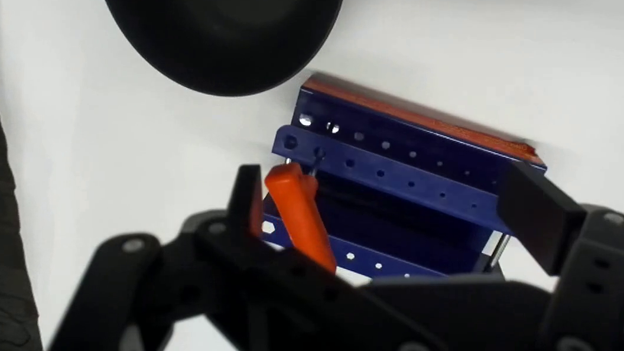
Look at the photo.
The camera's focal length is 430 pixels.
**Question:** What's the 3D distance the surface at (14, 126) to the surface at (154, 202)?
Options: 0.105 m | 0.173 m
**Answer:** 0.173 m

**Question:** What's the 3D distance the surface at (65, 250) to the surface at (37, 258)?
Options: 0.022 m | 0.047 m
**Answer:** 0.047 m

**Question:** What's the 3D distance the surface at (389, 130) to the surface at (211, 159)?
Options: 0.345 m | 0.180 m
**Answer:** 0.180 m

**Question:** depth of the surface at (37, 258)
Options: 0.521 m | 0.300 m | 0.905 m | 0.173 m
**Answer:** 0.521 m

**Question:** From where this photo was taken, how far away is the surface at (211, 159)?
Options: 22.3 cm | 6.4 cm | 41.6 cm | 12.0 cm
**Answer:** 41.6 cm

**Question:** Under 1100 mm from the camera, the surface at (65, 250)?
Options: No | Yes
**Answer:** Yes

